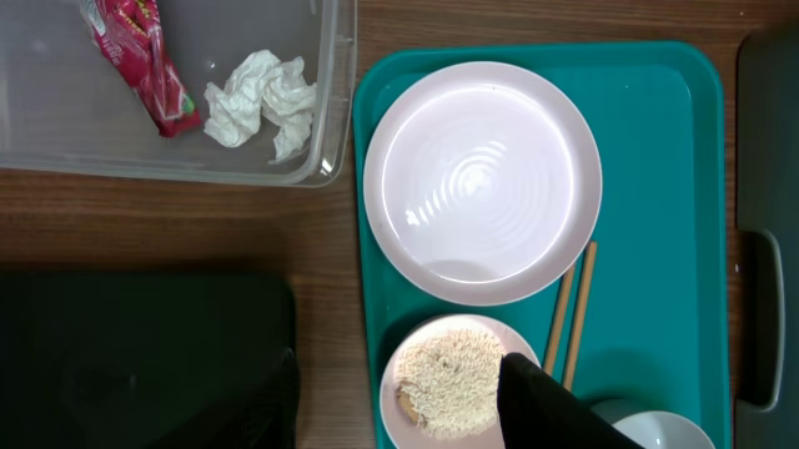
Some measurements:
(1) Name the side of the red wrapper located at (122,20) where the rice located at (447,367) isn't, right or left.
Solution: left
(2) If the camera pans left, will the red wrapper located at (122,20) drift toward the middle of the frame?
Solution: yes
